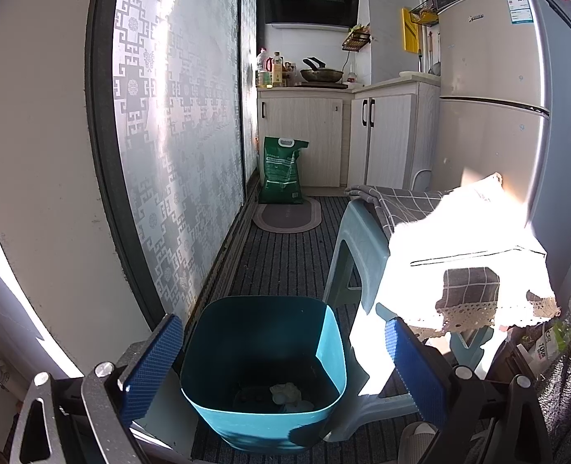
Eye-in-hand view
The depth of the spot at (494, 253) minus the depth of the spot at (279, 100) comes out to -117.7 centimetres.
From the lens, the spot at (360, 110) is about 120.5 centimetres away.
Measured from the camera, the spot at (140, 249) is 35.6 centimetres away.
